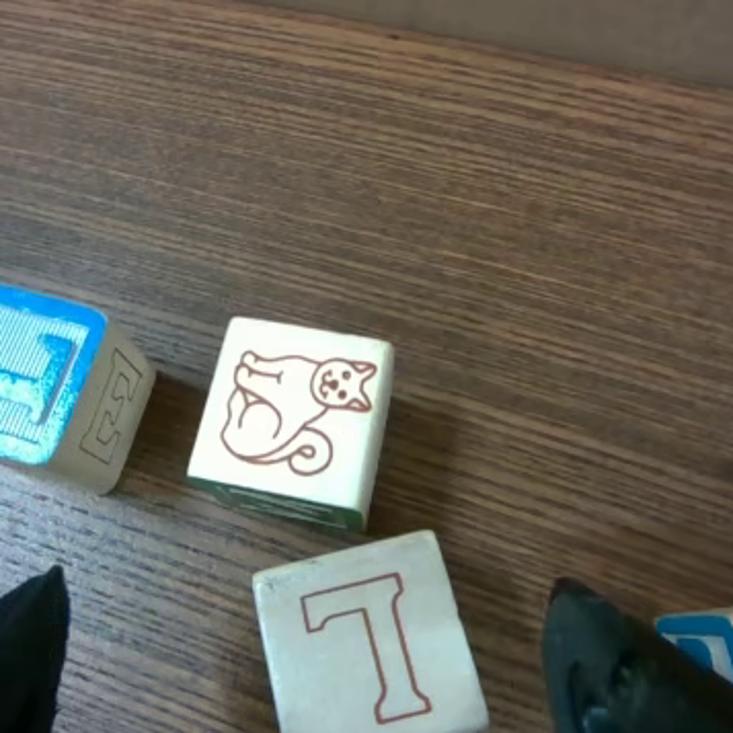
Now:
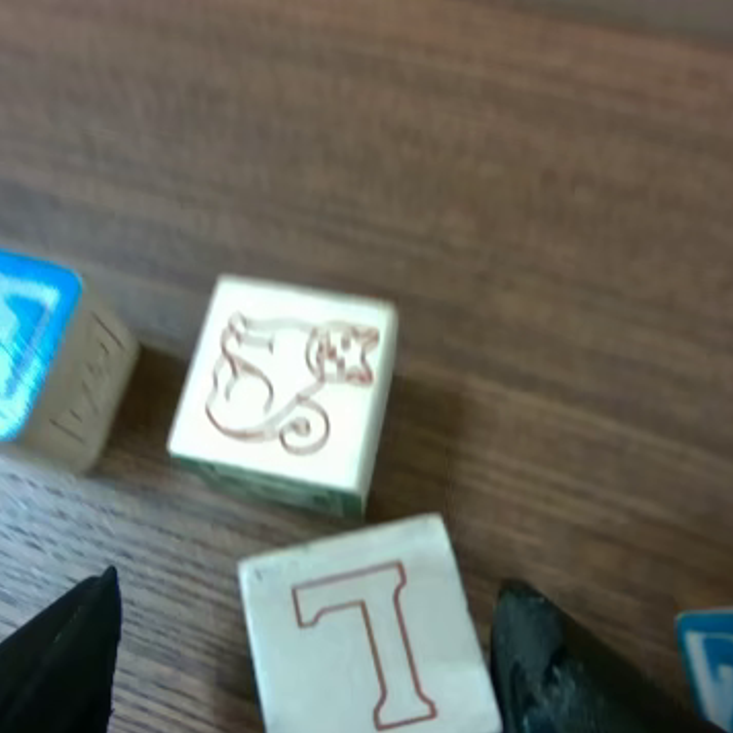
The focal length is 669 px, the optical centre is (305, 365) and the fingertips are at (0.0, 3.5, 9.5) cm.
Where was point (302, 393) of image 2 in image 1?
[308, 421]
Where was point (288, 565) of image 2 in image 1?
[297, 577]
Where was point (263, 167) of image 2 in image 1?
[269, 203]
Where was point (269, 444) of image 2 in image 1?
[279, 467]
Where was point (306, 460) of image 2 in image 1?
[312, 481]
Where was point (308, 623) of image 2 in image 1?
[316, 629]
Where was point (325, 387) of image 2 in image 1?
[328, 415]
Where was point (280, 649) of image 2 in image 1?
[290, 653]
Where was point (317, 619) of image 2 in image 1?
[323, 624]
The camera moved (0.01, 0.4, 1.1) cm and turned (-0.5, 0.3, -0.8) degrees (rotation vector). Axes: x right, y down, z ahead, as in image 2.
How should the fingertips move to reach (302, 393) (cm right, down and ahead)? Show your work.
In image 1: (308, 421)
Lens distortion: small
Corrected for the turn = (308, 421) rotated by (0.5, -0.3, 0.8) degrees = (304, 415)
Parallax in y = 415 - 393 = 22 px
Pixels from centre = 415 - 365 = 50 px
Depth = (focal length * move down - pixels from centre * move ahead) / parallax = (669 * 0.4 - 50 * 1.1) / 22 = (267.6 - 55) / 22 = 212.6 / 22 = 9.7 cm
Right of the camera = (x - centre x) * depth / focal length = (302 - 305) * 9.7 / 669 = 0.0 cm
Down from the camera = (y - centre y) * depth / focal length = (393 - 365) * 9.7 / 669 = 0.4 cm
From the fingertips = (right, down, depth) - fingertips = (0.0, 0.4, 9.7) - (0.0, 3.5, 9.5) = (0.0, -3.1, 0.2) cm
Between the fingers? no
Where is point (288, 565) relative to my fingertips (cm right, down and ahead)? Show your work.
In image 1: (297, 577)
Lens distortion: small
Corrected for the turn = (297, 577) rotated by (0.5, -0.3, 0.8) degrees = (291, 570)
Parallax in y = 570 - 565 = 5 px, too small to triangulate
Depth by eye ~ 9.2 cm
Right of the camera = (x - centre x) * depth / focal length = (288 - 305) * 9.2 / 669 = -0.2 cm
Down from the camera = (y - centre y) * depth / focal length = (565 - 365) * 9.2 / 669 = 2.8 cm
From the fingertips = (right, down, depth) - fingertips = (-0.2, 2.8, 9.2) - (0.0, 3.5, 9.5) = (-0.2, -0.7, -0.3) cm
Between the fingers? yes
